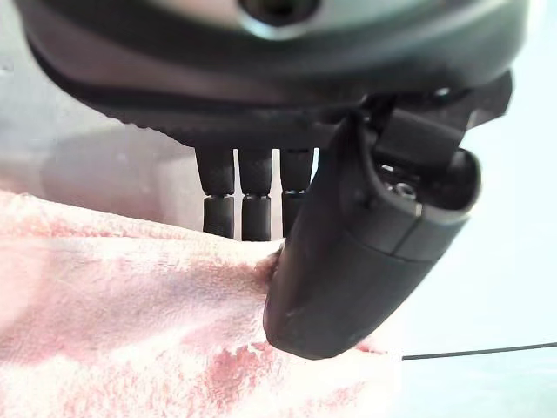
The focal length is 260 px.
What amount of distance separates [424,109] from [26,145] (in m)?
0.18

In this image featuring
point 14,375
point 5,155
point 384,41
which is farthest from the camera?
point 5,155

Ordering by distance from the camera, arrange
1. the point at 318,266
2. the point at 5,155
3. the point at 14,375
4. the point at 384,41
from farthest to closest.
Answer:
the point at 5,155
the point at 14,375
the point at 318,266
the point at 384,41

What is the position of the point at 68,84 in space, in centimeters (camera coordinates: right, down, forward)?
(-4.3, -2.7, 5.3)

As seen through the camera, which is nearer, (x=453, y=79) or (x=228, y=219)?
(x=453, y=79)

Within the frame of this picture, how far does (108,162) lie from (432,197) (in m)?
0.16

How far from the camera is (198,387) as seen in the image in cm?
11.7

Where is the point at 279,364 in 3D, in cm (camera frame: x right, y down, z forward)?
(0.0, 6.7, 11.9)

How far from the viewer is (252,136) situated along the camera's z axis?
75 mm

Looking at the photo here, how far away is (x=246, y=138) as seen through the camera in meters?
0.08

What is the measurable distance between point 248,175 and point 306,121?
0.08 m

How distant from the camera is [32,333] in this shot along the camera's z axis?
116 mm

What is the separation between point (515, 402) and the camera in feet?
0.96

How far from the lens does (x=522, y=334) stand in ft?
0.85

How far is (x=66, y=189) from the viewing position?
0.14m

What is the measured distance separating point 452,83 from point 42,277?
165 mm

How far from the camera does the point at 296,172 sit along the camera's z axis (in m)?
0.14

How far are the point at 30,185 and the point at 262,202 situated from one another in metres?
0.13

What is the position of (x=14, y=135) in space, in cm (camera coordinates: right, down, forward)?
(-13.5, -4.2, 13.2)

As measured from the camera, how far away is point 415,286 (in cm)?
5.6

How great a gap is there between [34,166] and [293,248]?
6.10 inches

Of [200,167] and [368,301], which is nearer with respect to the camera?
[368,301]

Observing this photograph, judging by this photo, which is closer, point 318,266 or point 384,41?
point 384,41
